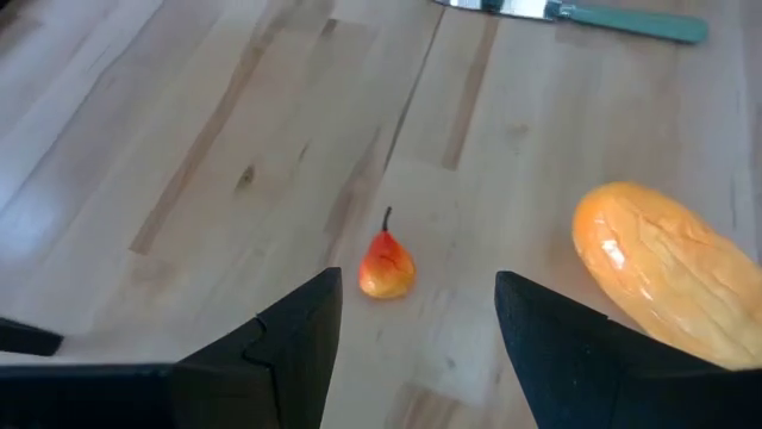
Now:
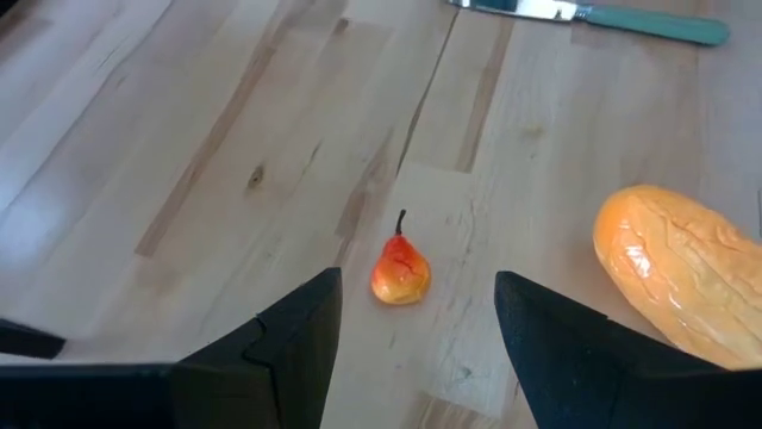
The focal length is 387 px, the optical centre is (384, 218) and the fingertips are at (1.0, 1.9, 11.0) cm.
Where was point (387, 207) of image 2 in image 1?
[374, 205]
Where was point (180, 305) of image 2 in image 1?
[174, 302]
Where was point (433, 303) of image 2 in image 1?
[418, 297]
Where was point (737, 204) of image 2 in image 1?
[707, 200]
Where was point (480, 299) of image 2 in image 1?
[464, 293]
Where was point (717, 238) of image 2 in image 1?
[685, 233]
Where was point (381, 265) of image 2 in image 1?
[367, 261]
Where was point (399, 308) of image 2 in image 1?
[385, 302]
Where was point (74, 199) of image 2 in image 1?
[69, 198]
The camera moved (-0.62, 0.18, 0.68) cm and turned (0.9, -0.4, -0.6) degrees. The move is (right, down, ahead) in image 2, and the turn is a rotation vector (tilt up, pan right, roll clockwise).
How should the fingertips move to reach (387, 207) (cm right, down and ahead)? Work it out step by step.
Same point in image 1: (374, 205)
Lens distortion: small
Corrected for the turn = (374, 205) rotated by (-0.9, 0.4, 0.6) degrees = (377, 211)
Disparity in x = 377 − 387 = -10 px
Pixels from centre = 377 − 384 = -7 px
Depth = (focal length × move right − pixels from centre × move ahead) / disparity = (387 × (-0.62) − (-7) × 0.68) / (-10) = (-239.94 − (-4.76)) / (-10) = -235.18 / (-10) = 23.5 cm
Right of the camera = (x − centre x) × depth / focal length = (387 − 384) × 23.5 / 387 = 0.2 cm
Down from the camera = (y − centre y) × depth / focal length = (207 − 218) × 23.5 / 387 = -0.7 cm
Offset = (right, down, depth) − fingertips = (0.2, -0.7, 23.5) − (1.0, 1.9, 11.0) = (-0.8, -2.6, 12.5) cm
If I closed now, would that point be between the fingertips? no
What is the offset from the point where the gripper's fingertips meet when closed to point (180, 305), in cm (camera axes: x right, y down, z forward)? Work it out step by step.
Same point in image 1: (174, 302)
Lens distortion: small
Corrected for the turn = (174, 302) rotated by (-0.9, 0.4, 0.6) degrees = (176, 306)
Disparity in x = 176 − 180 = -4 px, too small to triangulate
Estimated depth ≈ 20.9 cm
Right of the camera = (x − centre x) × depth / focal length = (180 − 384) × 20.9 / 387 = -11.0 cm
Down from the camera = (y − centre y) × depth / focal length = (305 − 218) × 20.9 / 387 = 4.7 cm
Offset = (right, down, depth) − fingertips = (-11.0, 4.7, 20.9) − (1.0, 1.9, 11.0) = (-12.0, 2.8, 9.9) cm
If I closed now, would that point be between the fingertips? no
